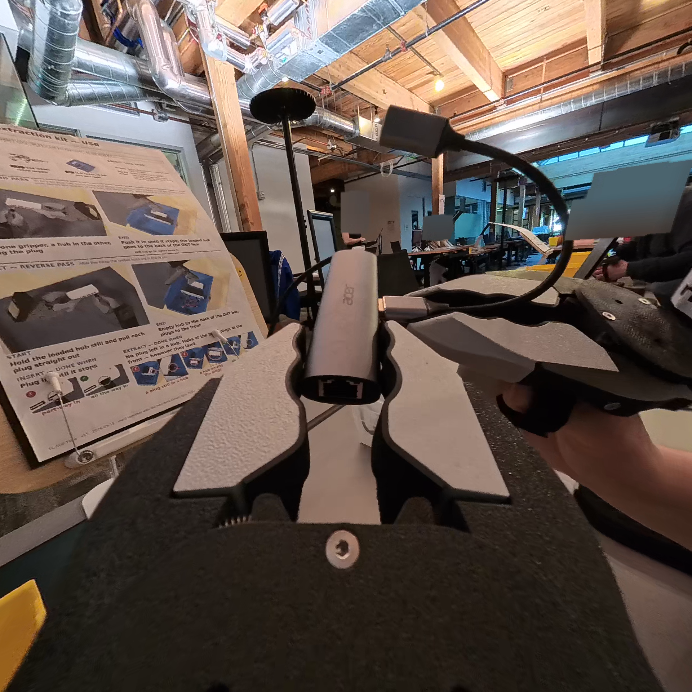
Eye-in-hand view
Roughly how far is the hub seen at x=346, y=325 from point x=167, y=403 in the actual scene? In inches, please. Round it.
Approx. 13 in.
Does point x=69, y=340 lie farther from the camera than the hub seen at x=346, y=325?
Yep.
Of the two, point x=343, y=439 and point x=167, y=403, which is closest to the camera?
Point x=167, y=403.
